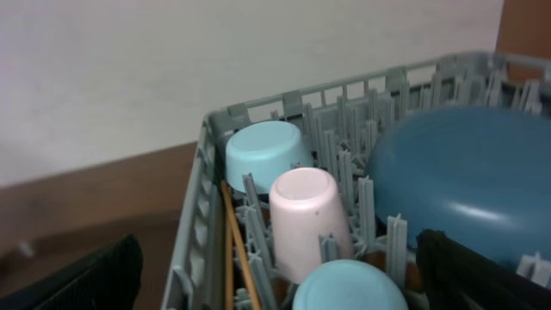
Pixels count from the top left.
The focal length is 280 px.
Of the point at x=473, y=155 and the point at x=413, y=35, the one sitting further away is the point at x=413, y=35.
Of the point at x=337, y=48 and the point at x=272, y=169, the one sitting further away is the point at x=337, y=48.
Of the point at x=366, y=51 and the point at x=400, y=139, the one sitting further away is the point at x=366, y=51.
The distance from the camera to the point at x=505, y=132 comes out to 9.4 inches.
